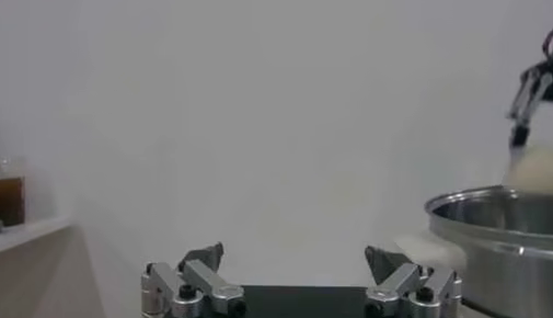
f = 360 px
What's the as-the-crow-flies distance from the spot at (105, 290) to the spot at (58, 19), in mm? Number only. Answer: 534
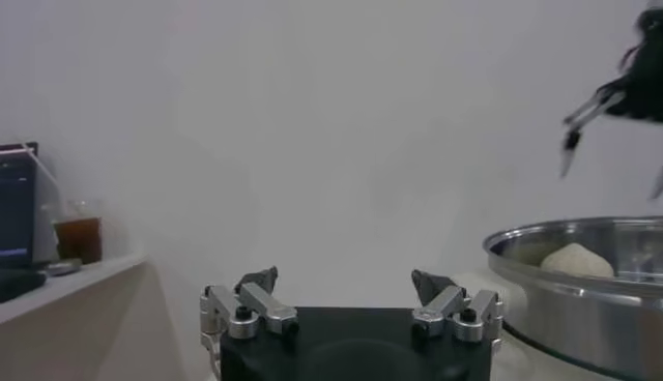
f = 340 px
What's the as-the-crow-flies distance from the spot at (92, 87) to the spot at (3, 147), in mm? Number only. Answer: 210
